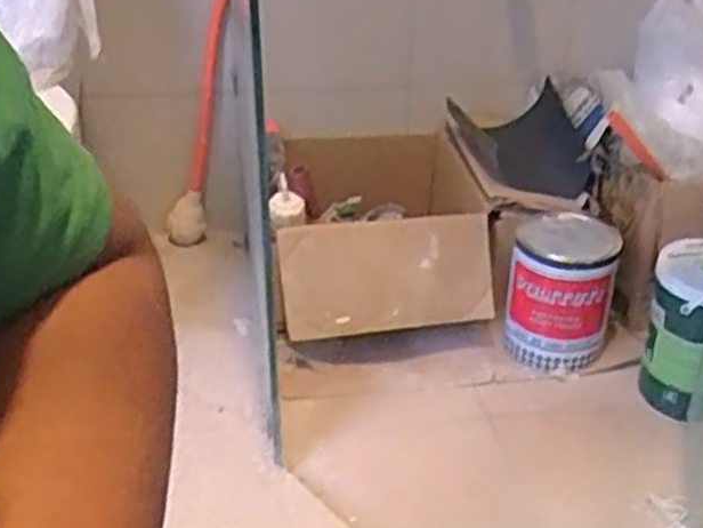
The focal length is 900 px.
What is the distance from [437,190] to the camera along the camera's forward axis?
1562 mm

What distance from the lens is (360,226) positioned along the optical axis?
1.359m

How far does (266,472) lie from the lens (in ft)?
3.838

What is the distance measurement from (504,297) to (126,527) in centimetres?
113.7

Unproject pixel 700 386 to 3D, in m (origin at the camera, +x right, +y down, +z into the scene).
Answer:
(0.500, 0.176, 1.253)

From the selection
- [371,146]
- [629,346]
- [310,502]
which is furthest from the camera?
[371,146]

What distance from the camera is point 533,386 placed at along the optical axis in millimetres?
1350

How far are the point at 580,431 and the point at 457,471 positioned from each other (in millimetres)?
199

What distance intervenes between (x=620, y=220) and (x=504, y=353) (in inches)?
11.05

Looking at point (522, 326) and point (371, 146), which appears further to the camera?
point (371, 146)

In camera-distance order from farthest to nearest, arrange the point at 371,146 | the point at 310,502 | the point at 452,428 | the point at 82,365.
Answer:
the point at 371,146 > the point at 452,428 > the point at 310,502 > the point at 82,365

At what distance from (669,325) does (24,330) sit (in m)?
1.026

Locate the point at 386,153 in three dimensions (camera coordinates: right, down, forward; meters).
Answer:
(0.064, -0.198, 1.628)

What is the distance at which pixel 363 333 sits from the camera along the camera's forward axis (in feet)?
4.536

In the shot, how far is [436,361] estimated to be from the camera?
4.575ft

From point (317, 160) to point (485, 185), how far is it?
35.0 cm

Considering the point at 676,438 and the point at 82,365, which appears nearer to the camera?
the point at 82,365

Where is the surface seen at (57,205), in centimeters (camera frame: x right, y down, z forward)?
(-9.8, -2.0, 31.2)

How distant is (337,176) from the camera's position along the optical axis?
1631 millimetres

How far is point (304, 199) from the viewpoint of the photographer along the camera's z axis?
137.6 cm

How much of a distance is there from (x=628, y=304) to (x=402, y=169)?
1.509 feet

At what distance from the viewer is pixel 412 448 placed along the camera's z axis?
1.251 metres

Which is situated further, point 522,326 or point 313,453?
point 522,326
